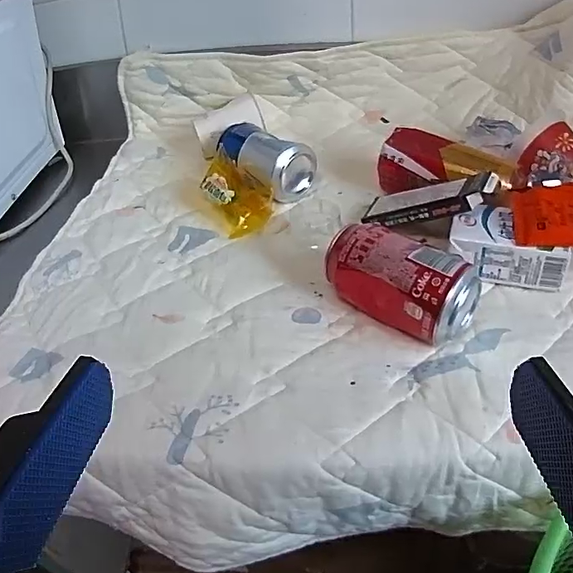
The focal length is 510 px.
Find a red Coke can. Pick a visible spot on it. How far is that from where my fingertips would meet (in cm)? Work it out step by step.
Where the fingertips would meet: at (311, 353), depth ≈ 13.1 cm
Red Coke can: at (415, 288), depth ≈ 34.8 cm
Ahead = object depth - fingertip depth = 34.8 - 13.1 = 21.7 cm
Right of the fingertips ≈ 7.2 cm
Down from the fingertips ≈ 1.3 cm
Distance = √(ahead² + right² + down²) = √(21.7² + 7.2² + 1.3²) = 22.9 cm
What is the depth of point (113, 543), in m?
0.741
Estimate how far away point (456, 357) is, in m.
0.360
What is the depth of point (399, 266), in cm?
35.9
